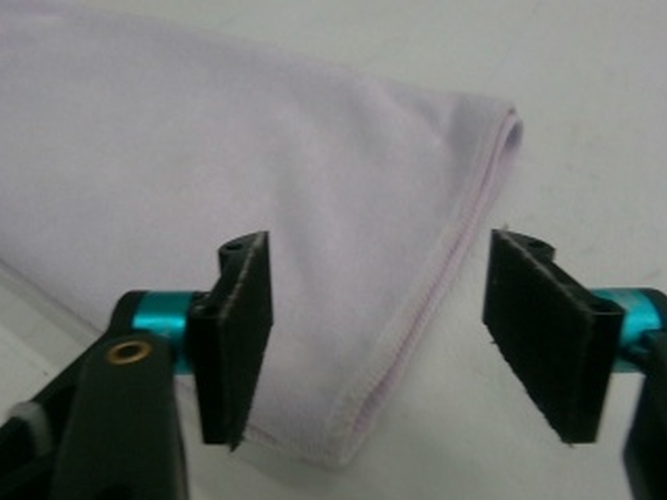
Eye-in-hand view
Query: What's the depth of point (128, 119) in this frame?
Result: The depth is 266 millimeters.
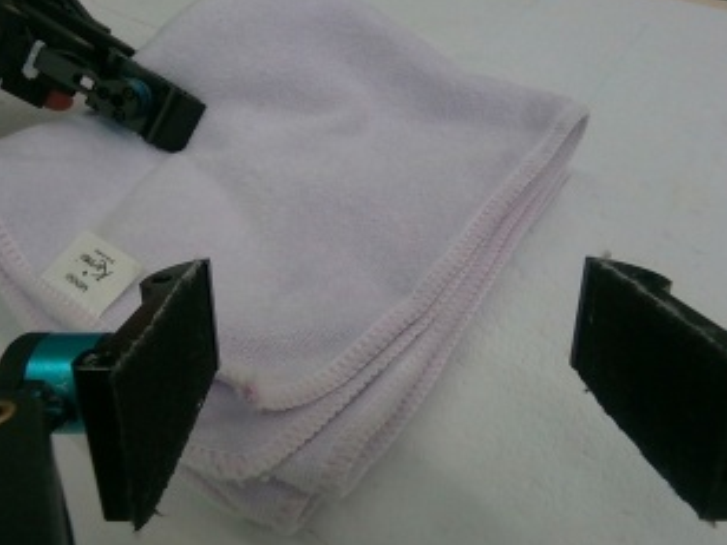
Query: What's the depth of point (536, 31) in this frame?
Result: The depth is 317 millimeters.
